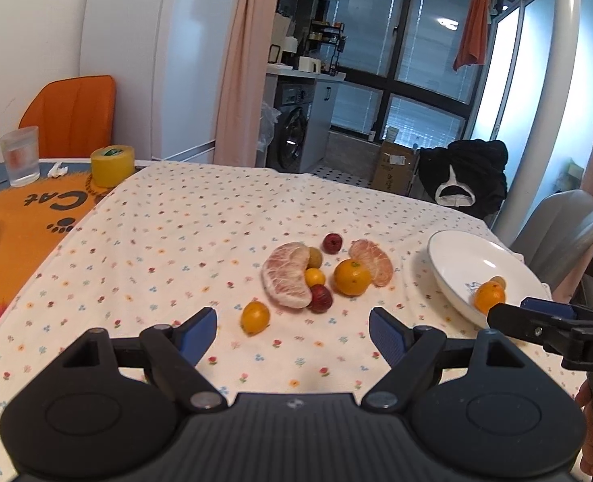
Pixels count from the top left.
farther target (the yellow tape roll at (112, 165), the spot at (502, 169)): The spot at (502, 169).
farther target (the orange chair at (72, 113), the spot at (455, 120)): The spot at (455, 120).
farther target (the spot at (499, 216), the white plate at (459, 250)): The spot at (499, 216).
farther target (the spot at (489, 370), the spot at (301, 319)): The spot at (301, 319).
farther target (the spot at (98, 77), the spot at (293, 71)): The spot at (293, 71).
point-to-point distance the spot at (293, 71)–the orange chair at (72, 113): 118.9 cm.
